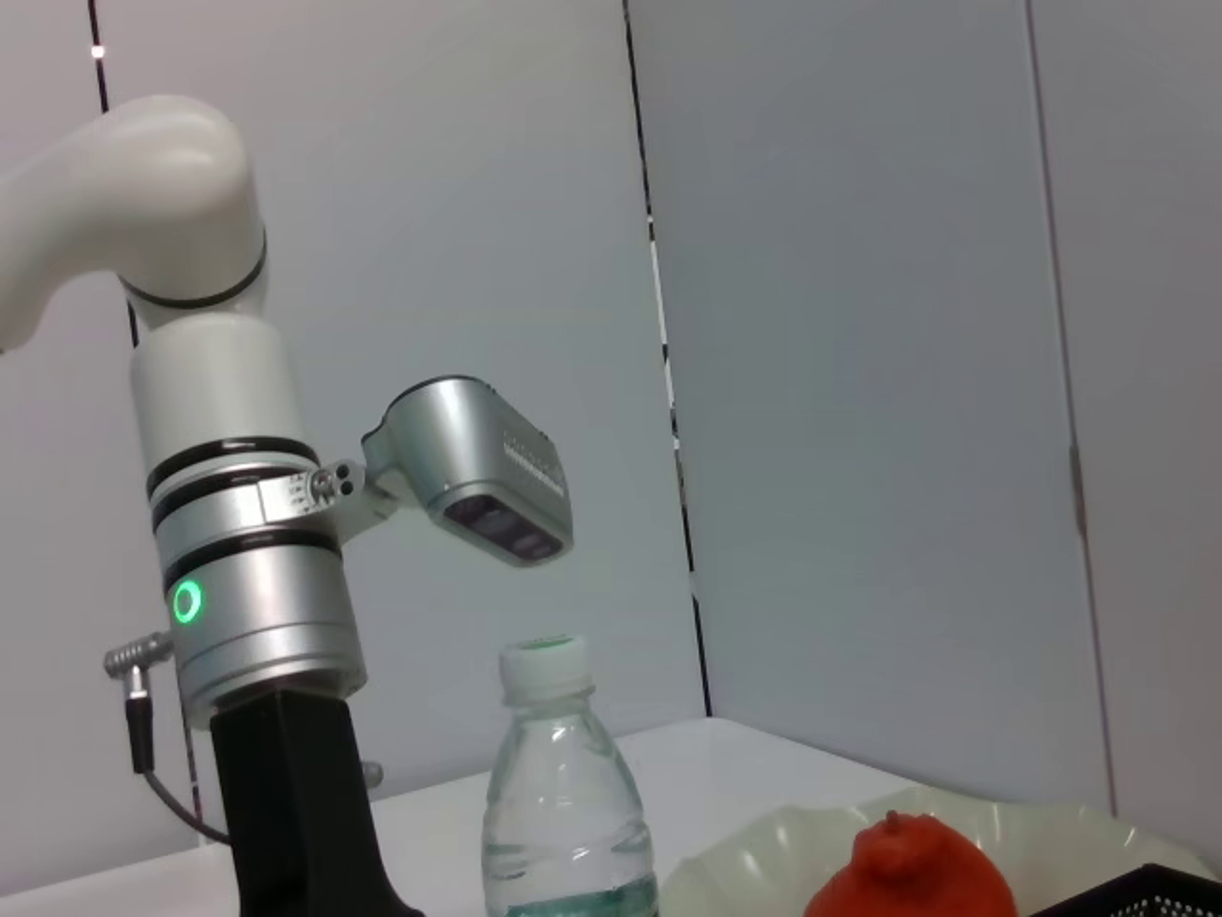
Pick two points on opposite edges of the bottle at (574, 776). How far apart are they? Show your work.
True size ~ 4.9 cm
Edges: (491, 776), (631, 776)
Size in pixels = 631 - 491 = 140 px
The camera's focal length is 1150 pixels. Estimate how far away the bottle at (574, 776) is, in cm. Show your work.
Distance = focal length * true size / size in pixels = 1150 * 4.9 / 140 = 40.2 cm
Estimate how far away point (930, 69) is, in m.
0.68
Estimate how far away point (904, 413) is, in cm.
73.1
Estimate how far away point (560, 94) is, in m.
0.94
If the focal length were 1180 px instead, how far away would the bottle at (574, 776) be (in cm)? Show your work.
Distance = focal length * true size / size in pixels = 1180 * 4.9 / 140 = 41.3 cm
